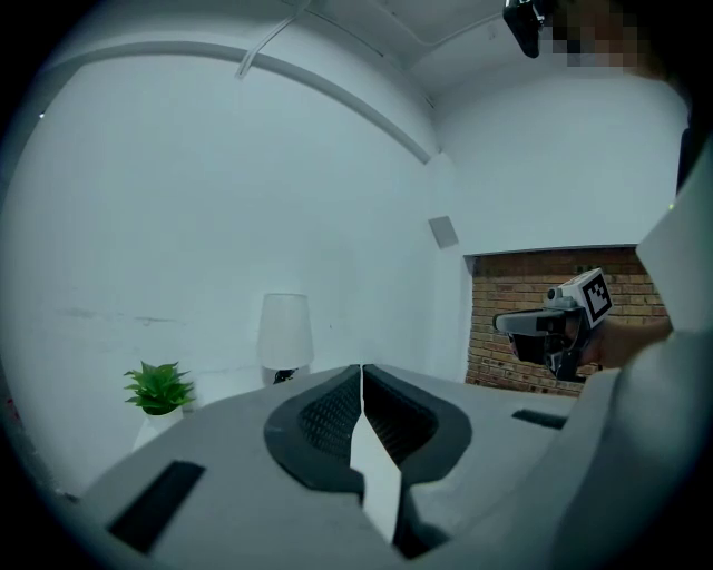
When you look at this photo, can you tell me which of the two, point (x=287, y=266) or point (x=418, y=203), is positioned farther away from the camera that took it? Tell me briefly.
Point (x=418, y=203) is deeper.

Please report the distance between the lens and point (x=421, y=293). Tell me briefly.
That's 39.2 in.

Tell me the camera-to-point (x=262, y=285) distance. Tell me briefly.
It's 18.9 in away.

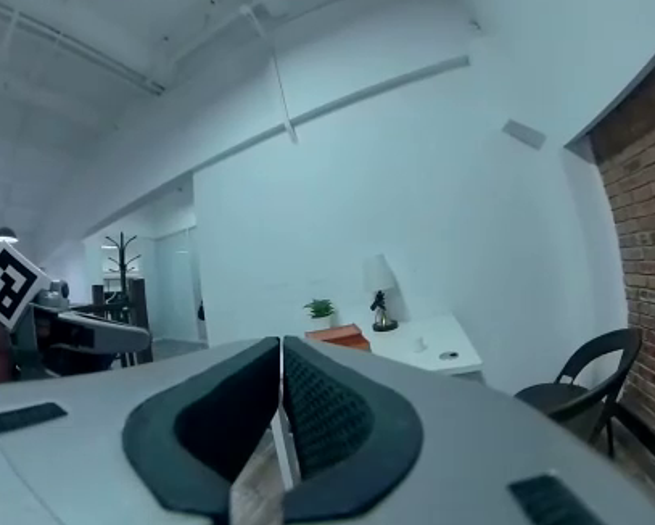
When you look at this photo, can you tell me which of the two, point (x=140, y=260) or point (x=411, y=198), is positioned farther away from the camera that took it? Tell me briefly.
Point (x=140, y=260) is deeper.

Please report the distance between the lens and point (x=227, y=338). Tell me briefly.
That's 70.4 in.

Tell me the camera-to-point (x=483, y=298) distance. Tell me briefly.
It's 49.0 in away.

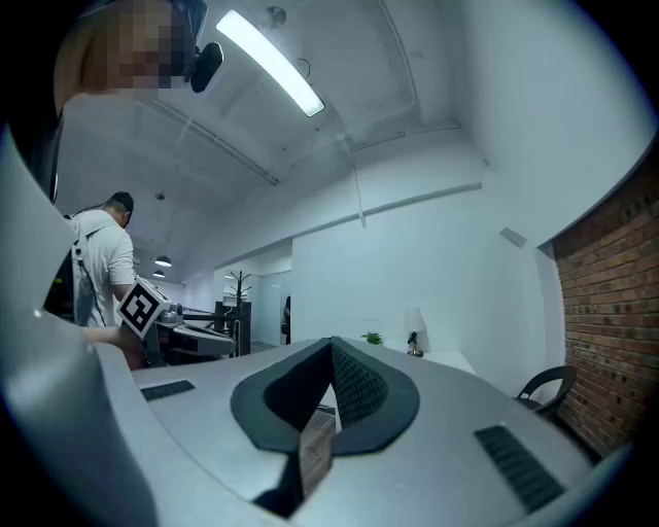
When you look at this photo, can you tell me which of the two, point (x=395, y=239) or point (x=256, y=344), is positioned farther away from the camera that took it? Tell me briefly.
Point (x=256, y=344) is deeper.

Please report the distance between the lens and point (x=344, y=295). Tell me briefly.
That's 62.4 in.

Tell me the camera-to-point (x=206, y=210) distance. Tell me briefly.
It's 138.1 in away.

